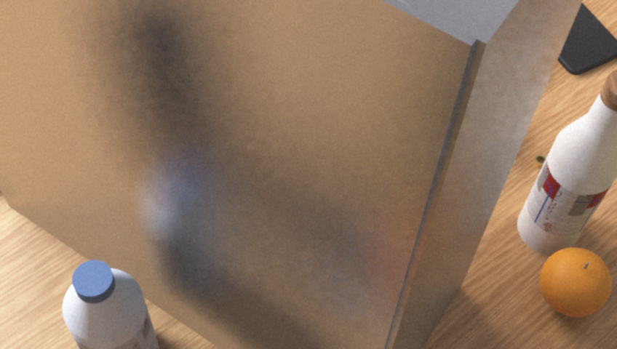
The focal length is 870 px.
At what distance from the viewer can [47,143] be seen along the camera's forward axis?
2.150ft

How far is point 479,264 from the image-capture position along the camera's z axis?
0.842m

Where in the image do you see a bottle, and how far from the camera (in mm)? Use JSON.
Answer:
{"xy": [107, 310], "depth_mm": 662}

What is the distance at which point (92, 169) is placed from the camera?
63.9cm

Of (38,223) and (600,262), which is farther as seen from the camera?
(38,223)

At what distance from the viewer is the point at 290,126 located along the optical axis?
426mm

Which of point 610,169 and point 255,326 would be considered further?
point 610,169

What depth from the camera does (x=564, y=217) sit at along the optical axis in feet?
2.588

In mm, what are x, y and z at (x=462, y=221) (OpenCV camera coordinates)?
(96, 29, 541)

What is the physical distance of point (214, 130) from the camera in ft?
1.567

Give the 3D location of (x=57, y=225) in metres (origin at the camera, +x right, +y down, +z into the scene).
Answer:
(-0.231, 0.047, 0.805)

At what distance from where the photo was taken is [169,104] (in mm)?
486

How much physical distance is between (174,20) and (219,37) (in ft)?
0.092

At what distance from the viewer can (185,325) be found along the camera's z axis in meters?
0.798

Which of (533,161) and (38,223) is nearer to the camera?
(38,223)

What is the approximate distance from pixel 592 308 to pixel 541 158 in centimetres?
18.6

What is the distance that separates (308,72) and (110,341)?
1.228 ft

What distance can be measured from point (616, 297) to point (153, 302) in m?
0.437
